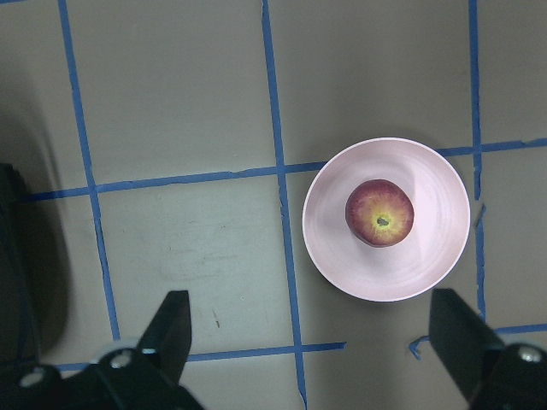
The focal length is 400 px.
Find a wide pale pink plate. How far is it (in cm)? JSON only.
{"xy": [396, 272], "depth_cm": 50.4}
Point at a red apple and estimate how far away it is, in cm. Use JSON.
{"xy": [379, 207], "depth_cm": 42.8}
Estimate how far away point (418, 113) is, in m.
0.482
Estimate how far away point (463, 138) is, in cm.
48.4
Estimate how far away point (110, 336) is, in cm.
53.5
